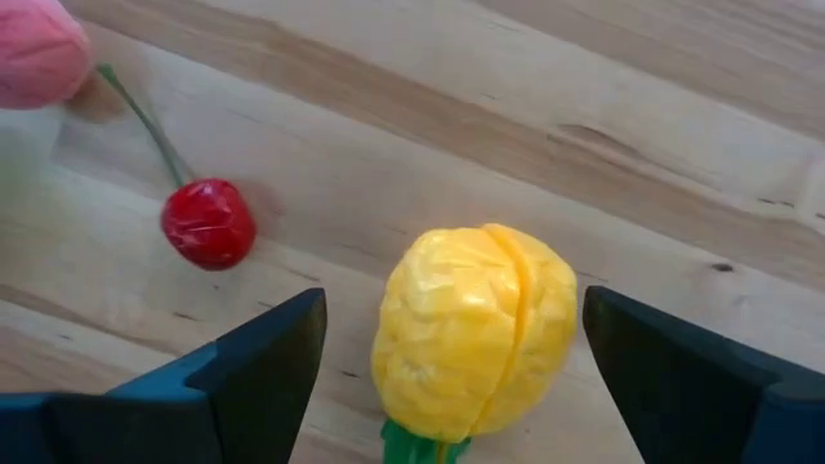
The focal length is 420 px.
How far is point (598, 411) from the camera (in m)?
0.140
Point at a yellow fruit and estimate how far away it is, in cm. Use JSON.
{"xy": [476, 331], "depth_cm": 8.4}
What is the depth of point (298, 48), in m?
0.126
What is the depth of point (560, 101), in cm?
12.9
